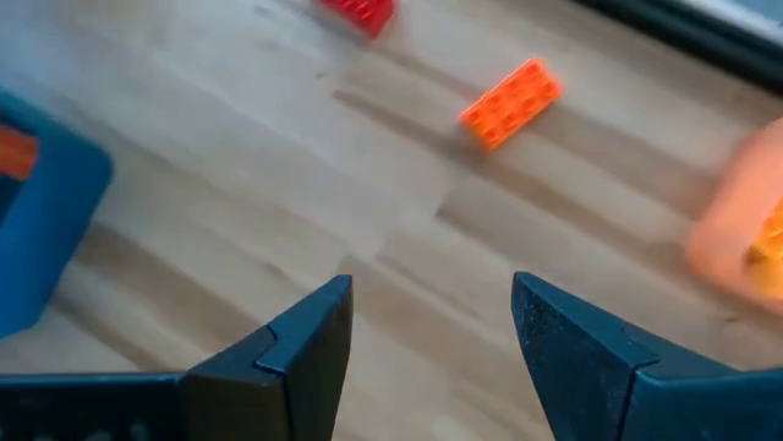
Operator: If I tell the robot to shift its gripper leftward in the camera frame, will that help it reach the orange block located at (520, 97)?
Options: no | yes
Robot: no
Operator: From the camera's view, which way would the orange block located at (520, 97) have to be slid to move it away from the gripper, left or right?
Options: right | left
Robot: right
